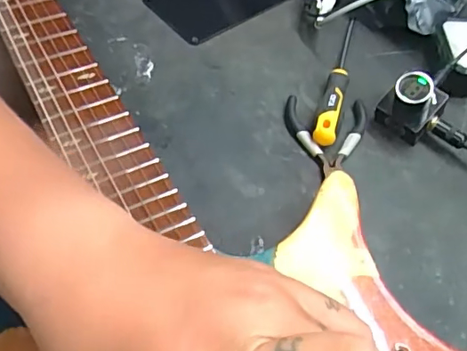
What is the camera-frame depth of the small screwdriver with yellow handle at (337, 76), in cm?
42.7
